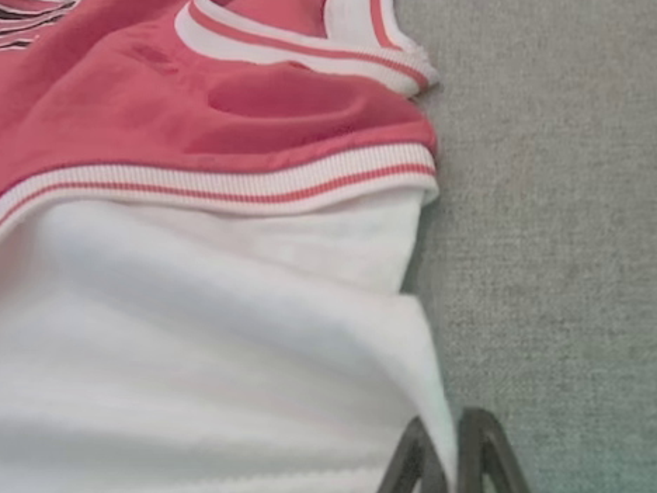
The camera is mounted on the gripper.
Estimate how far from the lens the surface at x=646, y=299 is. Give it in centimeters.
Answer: 13 cm
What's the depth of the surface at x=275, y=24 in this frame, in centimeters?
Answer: 24 cm
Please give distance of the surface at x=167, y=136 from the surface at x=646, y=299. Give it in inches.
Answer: 5 in
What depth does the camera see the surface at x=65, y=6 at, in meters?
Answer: 0.32 m
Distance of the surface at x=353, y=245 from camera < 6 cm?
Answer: No
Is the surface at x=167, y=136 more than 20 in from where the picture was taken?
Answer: No
